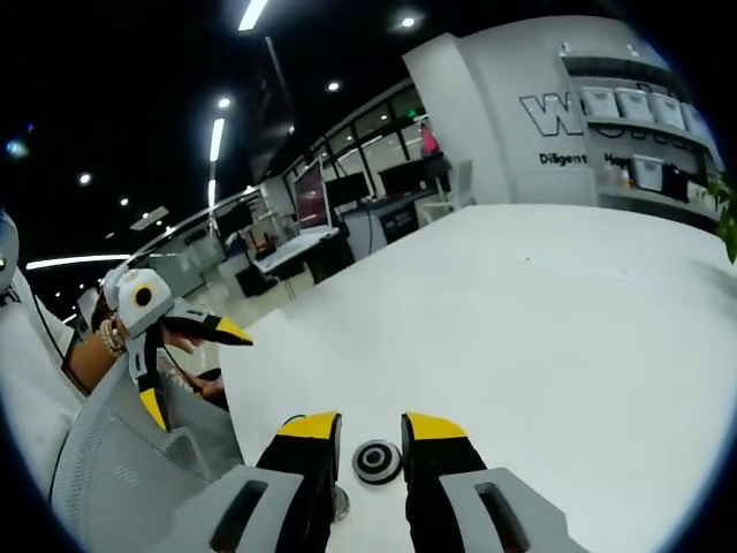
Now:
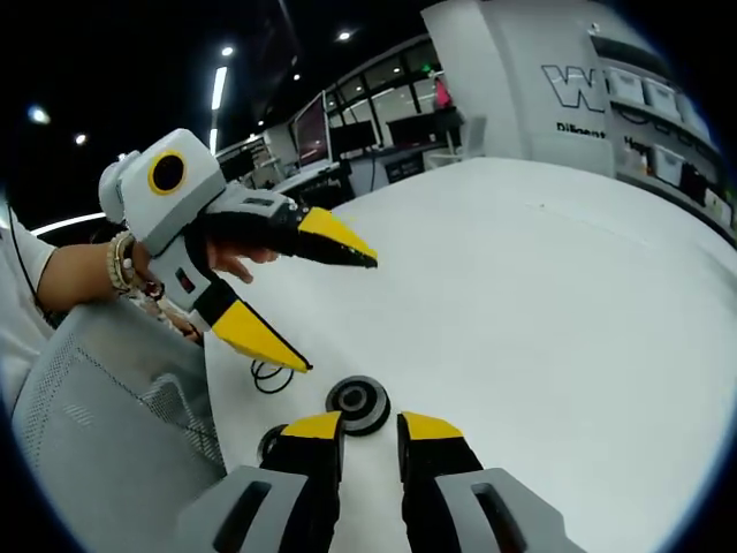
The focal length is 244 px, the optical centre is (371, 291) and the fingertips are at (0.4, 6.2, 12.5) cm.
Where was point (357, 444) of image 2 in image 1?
[375, 491]
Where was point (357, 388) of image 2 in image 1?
[376, 450]
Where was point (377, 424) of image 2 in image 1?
[392, 475]
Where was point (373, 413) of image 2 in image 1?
[389, 467]
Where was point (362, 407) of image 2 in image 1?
[381, 463]
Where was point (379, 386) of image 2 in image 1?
[393, 447]
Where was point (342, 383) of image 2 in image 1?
[365, 445]
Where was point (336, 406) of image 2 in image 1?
[361, 464]
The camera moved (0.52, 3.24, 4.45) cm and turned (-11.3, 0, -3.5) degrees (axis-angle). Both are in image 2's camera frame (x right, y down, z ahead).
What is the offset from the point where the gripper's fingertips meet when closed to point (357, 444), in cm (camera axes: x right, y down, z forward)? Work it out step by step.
Same point in image 1: (375, 491)
Lens distortion: too large to triangulate
Estimated depth ≈ 14.0 cm
Right of the camera ≈ -1.0 cm
Down from the camera ≈ 10.2 cm
From the fingertips = (right, down, depth) - fingertips = (-1.0, 10.2, 14.0) - (0.4, 6.2, 12.5) = (-1.4, 4.0, 1.5) cm
Between the fingers? no
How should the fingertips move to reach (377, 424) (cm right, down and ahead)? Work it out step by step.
Same point in image 1: (392, 475)
Lens distortion: too large to triangulate
Estimated depth ≈ 13.9 cm
Right of the camera ≈ 0.3 cm
Down from the camera ≈ 8.5 cm
From the fingertips = (right, down, depth) - fingertips = (0.3, 8.5, 13.9) - (0.4, 6.2, 12.5) = (-0.1, 2.3, 1.4) cm
Between the fingers? no
